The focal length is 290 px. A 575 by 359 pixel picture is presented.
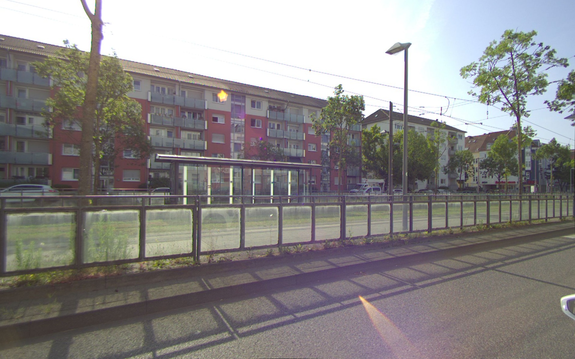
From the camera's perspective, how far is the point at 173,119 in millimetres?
37293

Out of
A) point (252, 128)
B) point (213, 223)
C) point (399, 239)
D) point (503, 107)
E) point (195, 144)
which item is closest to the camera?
point (399, 239)

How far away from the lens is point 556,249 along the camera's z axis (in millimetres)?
6970

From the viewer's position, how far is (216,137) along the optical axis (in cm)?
4052

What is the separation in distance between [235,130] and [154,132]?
1144 centimetres

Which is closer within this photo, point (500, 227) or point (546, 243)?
point (546, 243)

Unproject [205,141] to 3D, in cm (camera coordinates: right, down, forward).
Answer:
(-1124, -519, 3953)

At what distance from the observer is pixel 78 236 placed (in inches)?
305

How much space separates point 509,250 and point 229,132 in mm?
38118

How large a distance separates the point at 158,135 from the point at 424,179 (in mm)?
54236

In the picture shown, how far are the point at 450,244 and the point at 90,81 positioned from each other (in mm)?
7304

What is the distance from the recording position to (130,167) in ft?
115

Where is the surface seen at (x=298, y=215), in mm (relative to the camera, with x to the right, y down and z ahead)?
(423, 1531, 13852)

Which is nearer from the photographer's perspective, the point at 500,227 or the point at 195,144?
the point at 500,227

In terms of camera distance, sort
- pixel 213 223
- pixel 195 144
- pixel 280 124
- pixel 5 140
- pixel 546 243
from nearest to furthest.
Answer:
pixel 546 243, pixel 213 223, pixel 5 140, pixel 195 144, pixel 280 124

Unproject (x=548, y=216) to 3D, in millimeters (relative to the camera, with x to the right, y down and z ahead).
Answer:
(10572, 1359, 12052)

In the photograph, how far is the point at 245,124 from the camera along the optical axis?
140 ft

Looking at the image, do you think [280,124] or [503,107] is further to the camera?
[280,124]

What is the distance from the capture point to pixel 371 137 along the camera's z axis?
54.8 m

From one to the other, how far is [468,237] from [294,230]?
428 cm

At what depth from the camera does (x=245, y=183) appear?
4257cm

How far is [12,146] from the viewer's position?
30136 millimetres

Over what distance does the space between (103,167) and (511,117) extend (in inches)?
1678
